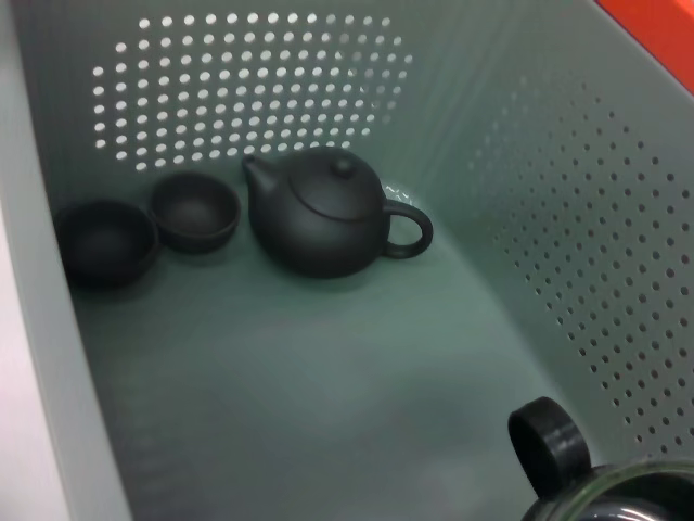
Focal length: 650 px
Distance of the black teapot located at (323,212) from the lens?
It's roughly 342 mm from the lens.
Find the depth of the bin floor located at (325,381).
It's about 325 mm away.
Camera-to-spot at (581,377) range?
Looks like 348 mm.
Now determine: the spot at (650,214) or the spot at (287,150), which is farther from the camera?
Farther: the spot at (287,150)
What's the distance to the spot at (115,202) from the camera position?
Roughly 328 mm.
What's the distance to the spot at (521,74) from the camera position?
Roughly 341 mm from the viewpoint.
